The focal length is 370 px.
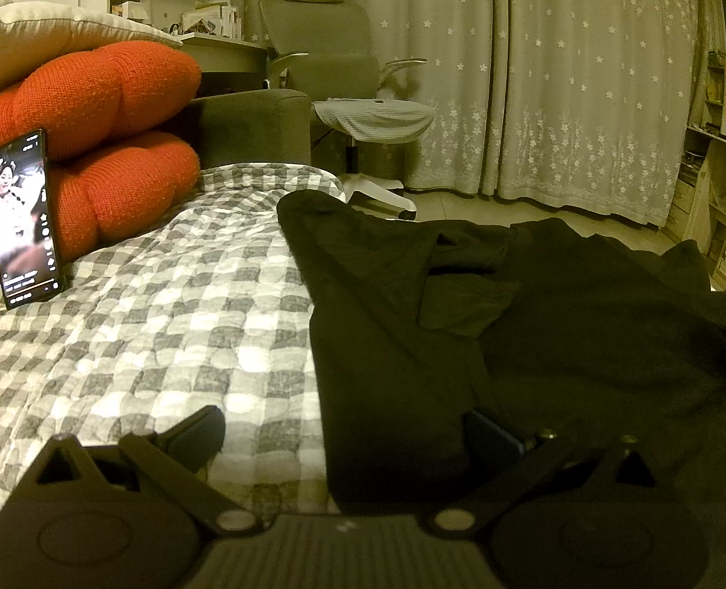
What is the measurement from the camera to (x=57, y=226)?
0.807 feet

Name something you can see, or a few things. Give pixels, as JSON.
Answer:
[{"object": "phone", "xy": [25, 221]}]

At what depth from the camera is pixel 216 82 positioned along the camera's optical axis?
1.30 metres

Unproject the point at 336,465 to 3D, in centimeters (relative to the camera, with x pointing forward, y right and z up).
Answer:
(12.1, -0.9, -6.0)

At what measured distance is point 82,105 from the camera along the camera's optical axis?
24.0 cm

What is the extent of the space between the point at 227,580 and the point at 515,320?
0.617 feet

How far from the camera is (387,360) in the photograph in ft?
0.53

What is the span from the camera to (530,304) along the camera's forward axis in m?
0.21

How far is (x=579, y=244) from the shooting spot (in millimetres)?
289

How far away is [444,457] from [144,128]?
448 mm

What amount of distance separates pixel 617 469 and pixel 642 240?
200.6cm

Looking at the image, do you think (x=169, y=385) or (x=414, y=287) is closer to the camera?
(x=169, y=385)

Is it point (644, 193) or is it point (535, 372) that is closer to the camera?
point (535, 372)

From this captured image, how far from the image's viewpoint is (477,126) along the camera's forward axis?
1.53 metres

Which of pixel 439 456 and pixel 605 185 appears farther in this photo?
pixel 605 185

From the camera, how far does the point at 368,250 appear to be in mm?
245

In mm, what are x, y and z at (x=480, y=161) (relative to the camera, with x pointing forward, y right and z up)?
(1614, 553, 628)

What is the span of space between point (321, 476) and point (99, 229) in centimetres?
33.0
